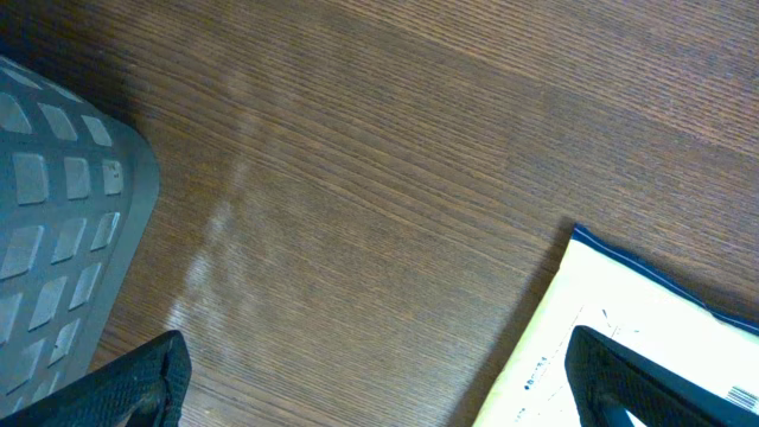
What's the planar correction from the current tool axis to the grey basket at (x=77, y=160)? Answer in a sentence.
Correction is 5.5 inches left and 0.7 inches up.

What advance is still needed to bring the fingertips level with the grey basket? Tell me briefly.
3.8 inches ahead.

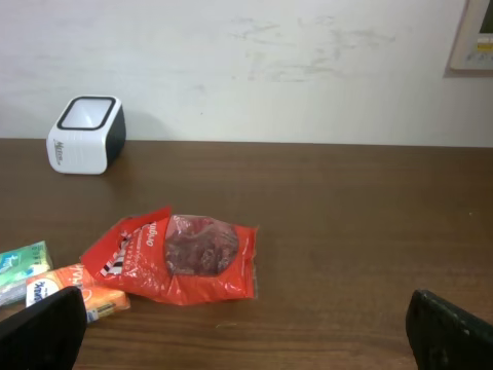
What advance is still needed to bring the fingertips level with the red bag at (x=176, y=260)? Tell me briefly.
7.0 inches ahead.

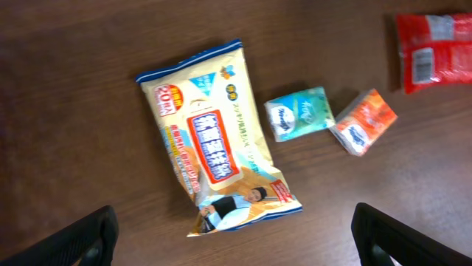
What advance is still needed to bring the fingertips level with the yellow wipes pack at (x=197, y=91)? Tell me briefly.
8.1 inches ahead.

